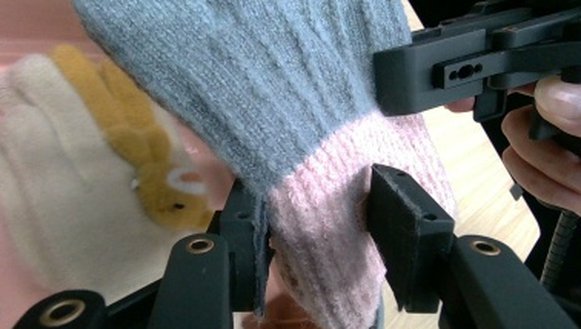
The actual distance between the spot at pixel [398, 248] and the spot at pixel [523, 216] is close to 61.7 centimetres.
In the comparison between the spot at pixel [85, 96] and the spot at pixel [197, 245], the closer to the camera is the spot at pixel [197, 245].
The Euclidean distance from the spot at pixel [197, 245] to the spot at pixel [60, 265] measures 11.8 centimetres.
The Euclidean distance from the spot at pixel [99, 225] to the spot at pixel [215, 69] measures 11.7 centimetres.
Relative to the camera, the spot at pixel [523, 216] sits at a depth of 56.3 centimetres.
